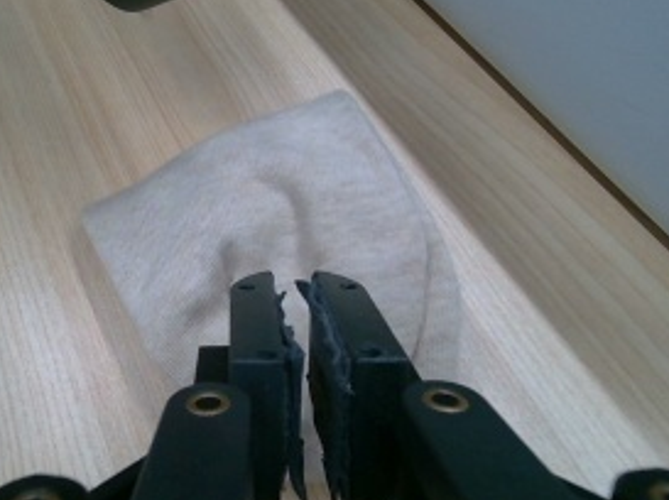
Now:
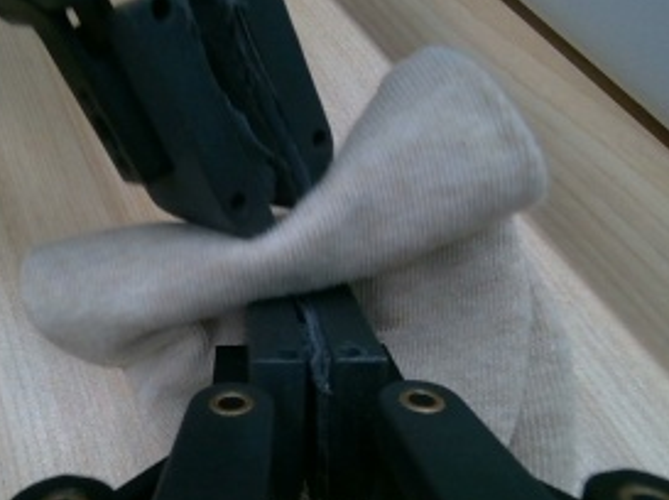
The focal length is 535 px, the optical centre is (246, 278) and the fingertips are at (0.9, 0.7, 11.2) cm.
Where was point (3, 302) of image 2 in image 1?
[31, 276]
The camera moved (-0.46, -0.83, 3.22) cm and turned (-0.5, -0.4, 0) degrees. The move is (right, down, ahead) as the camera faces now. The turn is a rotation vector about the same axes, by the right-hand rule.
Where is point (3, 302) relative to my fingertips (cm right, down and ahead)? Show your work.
Same point in image 1: (31, 276)
Lens distortion: small
Corrected for the turn = (31, 276) rotated by (0.5, 0.4, 0) degrees = (35, 271)
Parallax in x = 35 - 3 = 32 px
Pixels from centre = 35 - 246 = -211 px
Depth = (focal length * move right - pixels from centre * move ahead) / parallax = (535 * (-0.46) - (-211) * 3.22) / 32 = (-246.1 - (-679.42)) / 32 = 433.32 / 32 = 13.5 cm
Right of the camera = (x - centre x) * depth / focal length = (3 - 246) * 13.5 / 535 = -6.1 cm
Down from the camera = (y - centre y) * depth / focal length = (302 - 278) * 13.5 / 535 = 0.6 cm
From the fingertips = (right, down, depth) - fingertips = (-6.1, 0.6, 13.5) - (0.9, 0.7, 11.2) = (-7.0, -0.1, 2.3) cm
Would the fingertips close on that exact spot? no
